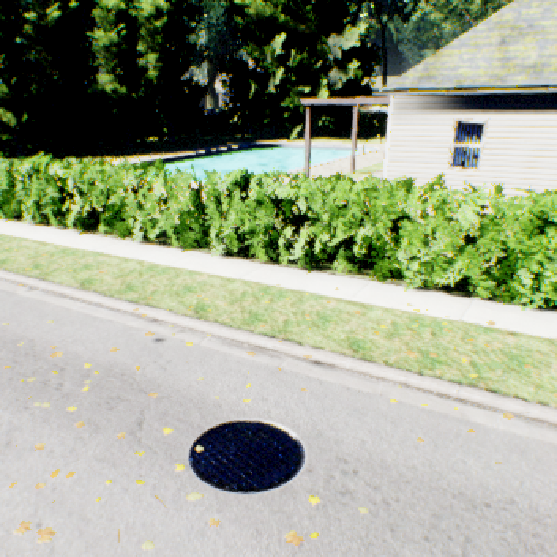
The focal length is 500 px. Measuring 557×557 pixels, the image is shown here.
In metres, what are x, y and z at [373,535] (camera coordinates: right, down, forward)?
(0.75, 2.07, 3.94)

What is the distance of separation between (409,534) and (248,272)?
6637 mm

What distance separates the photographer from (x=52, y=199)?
1321 cm

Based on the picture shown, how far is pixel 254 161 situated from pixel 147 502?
124ft

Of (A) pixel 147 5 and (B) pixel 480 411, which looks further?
(A) pixel 147 5

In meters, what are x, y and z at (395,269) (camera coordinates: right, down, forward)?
(2.08, -0.13, 9.34)

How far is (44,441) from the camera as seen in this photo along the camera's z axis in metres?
4.98

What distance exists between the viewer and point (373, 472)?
15.3 ft

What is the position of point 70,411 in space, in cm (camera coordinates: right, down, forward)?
(-239, 152, 551)

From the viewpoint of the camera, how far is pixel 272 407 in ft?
18.6

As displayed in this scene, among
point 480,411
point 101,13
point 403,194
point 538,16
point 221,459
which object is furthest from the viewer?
point 101,13

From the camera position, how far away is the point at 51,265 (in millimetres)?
10353

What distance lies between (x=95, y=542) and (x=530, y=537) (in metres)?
3.47

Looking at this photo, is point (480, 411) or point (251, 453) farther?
point (480, 411)

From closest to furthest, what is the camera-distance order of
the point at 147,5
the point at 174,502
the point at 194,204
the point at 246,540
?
the point at 246,540 → the point at 174,502 → the point at 194,204 → the point at 147,5

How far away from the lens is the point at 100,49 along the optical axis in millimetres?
37900

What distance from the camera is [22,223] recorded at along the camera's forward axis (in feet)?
45.5

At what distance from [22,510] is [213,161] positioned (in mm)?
33276

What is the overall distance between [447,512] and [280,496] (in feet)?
4.65

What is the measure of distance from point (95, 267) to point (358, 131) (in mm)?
47923

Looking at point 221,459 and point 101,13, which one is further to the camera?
point 101,13

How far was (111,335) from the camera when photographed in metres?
7.45

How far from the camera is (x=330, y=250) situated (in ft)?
34.4
